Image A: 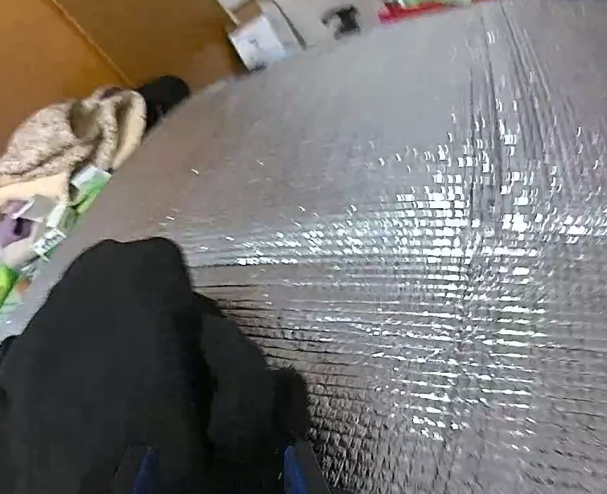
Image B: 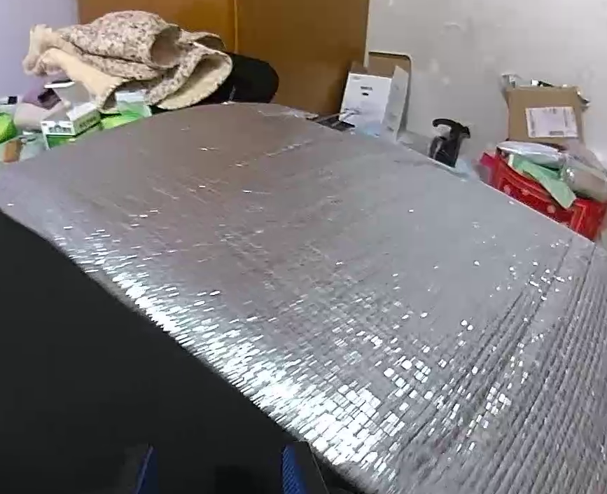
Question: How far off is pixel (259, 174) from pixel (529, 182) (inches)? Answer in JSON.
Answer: {"answer_in": 30.3}

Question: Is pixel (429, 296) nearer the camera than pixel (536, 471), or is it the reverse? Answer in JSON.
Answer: {"answer": "pixel (536, 471)"}

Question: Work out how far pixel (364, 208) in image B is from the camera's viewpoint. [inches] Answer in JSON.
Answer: {"answer_in": 12.5}

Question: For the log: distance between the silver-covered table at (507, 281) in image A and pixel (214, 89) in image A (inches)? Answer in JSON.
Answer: {"answer_in": 18.0}

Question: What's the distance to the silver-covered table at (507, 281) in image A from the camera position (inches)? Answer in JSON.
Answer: {"answer_in": 6.3}

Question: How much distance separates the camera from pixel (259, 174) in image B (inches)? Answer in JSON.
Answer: {"answer_in": 13.6}

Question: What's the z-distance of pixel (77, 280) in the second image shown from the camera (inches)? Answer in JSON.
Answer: {"answer_in": 8.4}

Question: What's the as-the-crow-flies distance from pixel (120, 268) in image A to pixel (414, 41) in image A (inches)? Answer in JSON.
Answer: {"answer_in": 12.5}

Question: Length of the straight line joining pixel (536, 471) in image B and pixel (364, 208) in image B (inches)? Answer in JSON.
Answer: {"answer_in": 8.3}

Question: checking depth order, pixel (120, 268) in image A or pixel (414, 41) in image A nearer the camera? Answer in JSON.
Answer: {"answer": "pixel (120, 268) in image A"}

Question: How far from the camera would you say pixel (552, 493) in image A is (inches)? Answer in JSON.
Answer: {"answer_in": 4.0}

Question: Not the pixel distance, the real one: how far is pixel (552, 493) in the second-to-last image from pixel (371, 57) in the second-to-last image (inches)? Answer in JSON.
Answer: {"answer_in": 14.1}

